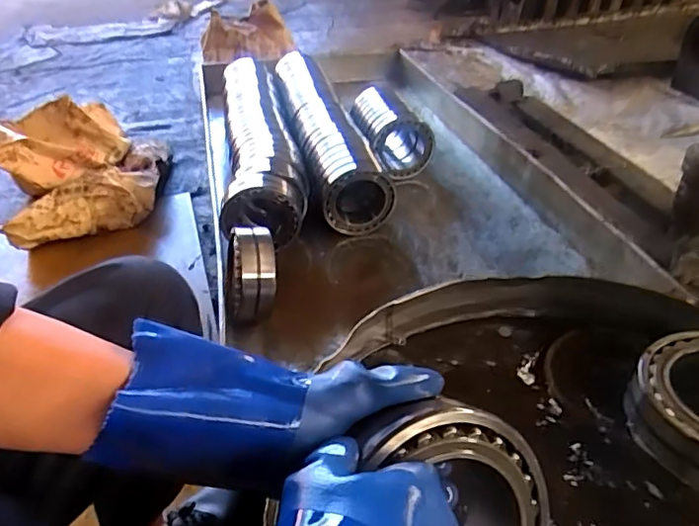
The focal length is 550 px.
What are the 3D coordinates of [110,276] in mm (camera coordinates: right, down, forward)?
(-222, 12, 511)

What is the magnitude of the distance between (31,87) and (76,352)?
8.379 ft

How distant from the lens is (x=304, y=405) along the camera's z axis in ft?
1.147

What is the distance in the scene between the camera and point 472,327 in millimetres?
697

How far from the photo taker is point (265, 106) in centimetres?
142.5

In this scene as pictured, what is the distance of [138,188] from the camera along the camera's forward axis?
1.406m

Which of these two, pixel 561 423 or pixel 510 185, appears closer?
pixel 561 423

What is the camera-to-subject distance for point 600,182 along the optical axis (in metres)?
1.364

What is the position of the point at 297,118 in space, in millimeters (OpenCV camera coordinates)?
(-136, -379, 1446)

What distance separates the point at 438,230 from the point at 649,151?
867 mm

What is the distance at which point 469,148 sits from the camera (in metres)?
1.442

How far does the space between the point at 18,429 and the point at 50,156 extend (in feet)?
4.405

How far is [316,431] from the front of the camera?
34.7 centimetres

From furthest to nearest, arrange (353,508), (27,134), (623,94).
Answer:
1. (623,94)
2. (27,134)
3. (353,508)

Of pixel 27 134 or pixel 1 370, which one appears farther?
pixel 27 134

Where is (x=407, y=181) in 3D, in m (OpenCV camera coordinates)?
(0.144, -0.203, 1.377)

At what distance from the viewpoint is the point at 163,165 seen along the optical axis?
166.5 cm

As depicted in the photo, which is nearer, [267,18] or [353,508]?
[353,508]

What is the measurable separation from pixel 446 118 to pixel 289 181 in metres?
0.655

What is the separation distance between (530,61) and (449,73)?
0.307 m

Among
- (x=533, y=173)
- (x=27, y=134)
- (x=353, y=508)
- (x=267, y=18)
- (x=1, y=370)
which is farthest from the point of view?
(x=267, y=18)

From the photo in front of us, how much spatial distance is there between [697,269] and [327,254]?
713 millimetres

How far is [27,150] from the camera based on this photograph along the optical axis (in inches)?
56.00
